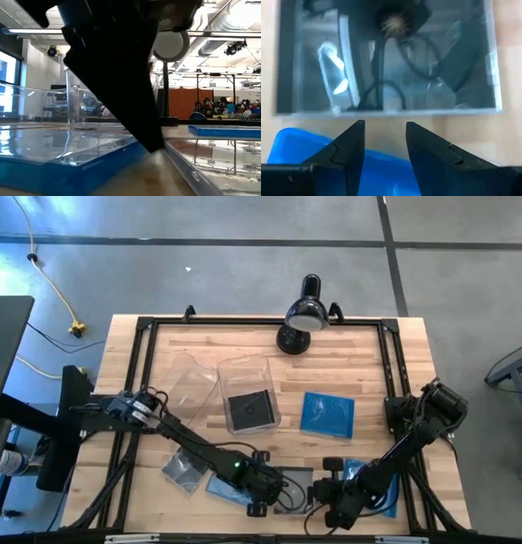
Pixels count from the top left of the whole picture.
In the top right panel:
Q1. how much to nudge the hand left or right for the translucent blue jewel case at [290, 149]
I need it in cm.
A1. It comes to 6.2 cm left.

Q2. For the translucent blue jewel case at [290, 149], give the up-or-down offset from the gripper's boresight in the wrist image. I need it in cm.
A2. Estimate: 1.2 cm down.

